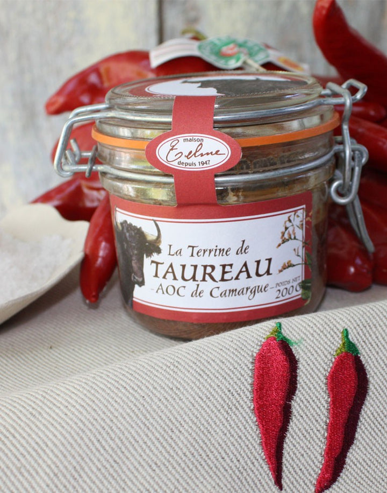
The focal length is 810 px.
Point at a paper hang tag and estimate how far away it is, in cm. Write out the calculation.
Position in the image: (223, 53)
Edge pixels: (152, 49), (307, 65)
Size in pixels = √((307 - 152)² + (65 - 49)²) = 156 px
True size ≈ 6.7 cm
Depth = focal length · true size / size in pixels = 810 · 6.7 / 156 = 34.8 cm
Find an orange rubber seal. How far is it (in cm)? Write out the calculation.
Position in the image: (242, 142)
Edge pixels: (93, 138), (338, 123)
Size in pixels = √((338 - 93)² + (138 - 123)²) = 245 px
True size ≈ 8.3 cm
Depth = focal length · true size / size in pixels = 810 · 8.3 / 245 = 27.4 cm
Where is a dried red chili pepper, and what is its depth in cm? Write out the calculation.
Position in the image: (116, 76)
Edge pixels: (48, 98), (203, 60)
Size in pixels = √((203 - 48)² + (98 - 60)²) = 160 px
True size ≈ 7.1 cm
Depth = focal length · true size / size in pixels = 810 · 7.1 / 160 = 35.9 cm
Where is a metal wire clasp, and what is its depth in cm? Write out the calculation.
Position in the image: (349, 160)
Edge pixels: (342, 85), (370, 252)
Size in pixels = √((370 - 342)² + (252 - 85)²) = 169 px
True size ≈ 6.2 cm
Depth = focal length · true size / size in pixels = 810 · 6.2 / 169 = 29.7 cm
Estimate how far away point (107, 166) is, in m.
0.292
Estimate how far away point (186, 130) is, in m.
0.261
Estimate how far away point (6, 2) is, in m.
0.424
